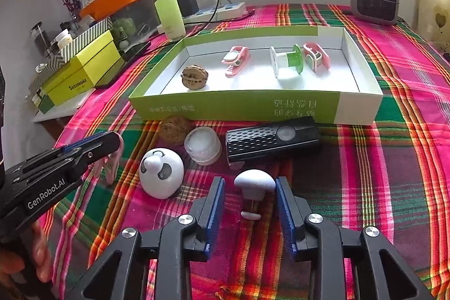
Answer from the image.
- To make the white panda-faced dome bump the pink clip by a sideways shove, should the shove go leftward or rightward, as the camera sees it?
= rightward
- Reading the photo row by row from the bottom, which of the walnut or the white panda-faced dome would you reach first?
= the white panda-faced dome
